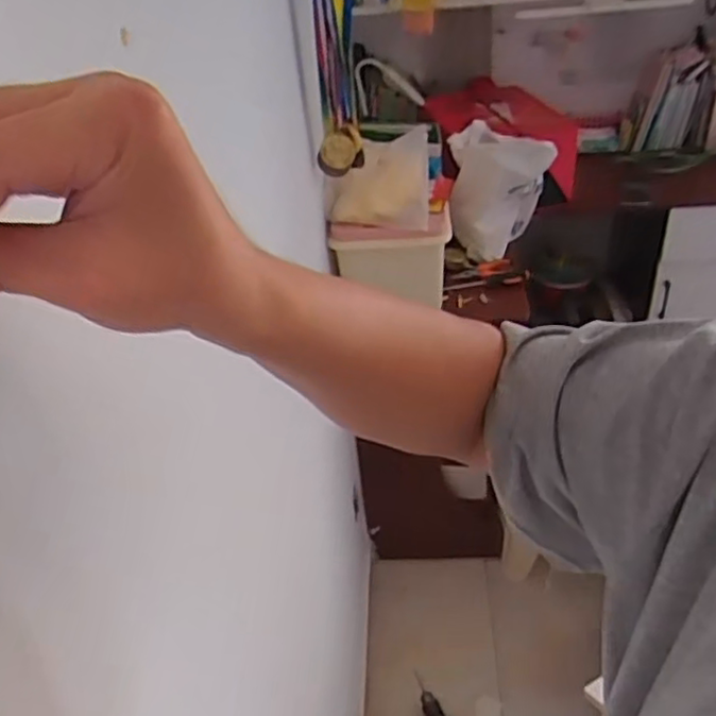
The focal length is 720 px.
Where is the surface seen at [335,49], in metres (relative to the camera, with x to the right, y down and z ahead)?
(-0.037, -0.500, 1.158)

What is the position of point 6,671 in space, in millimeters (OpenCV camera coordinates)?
(-536, 479, 1091)

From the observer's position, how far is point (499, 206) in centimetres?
157.1

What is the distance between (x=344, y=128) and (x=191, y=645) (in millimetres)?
934

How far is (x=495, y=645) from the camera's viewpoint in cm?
172.2

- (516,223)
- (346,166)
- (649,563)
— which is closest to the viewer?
(649,563)

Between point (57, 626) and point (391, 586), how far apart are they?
88.7 centimetres

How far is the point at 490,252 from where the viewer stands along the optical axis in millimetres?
1680

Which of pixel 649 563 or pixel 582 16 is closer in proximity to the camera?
pixel 649 563

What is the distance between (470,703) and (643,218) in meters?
1.204

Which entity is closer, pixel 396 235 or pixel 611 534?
pixel 611 534

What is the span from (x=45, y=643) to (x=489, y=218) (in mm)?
1191

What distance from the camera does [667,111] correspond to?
1846 mm

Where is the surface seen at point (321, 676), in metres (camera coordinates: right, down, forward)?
(-0.068, 0.591, 1.329)

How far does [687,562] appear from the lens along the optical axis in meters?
0.341

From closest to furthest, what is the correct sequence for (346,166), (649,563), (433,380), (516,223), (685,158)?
1. (649,563)
2. (433,380)
3. (346,166)
4. (516,223)
5. (685,158)

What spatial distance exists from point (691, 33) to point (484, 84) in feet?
1.615

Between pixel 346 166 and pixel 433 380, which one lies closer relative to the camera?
pixel 433 380

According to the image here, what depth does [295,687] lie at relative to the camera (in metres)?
1.314

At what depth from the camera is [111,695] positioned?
3.878ft

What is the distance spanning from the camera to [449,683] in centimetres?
163.7

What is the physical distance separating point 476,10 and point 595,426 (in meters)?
1.566

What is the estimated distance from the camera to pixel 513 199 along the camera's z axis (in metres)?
1.562
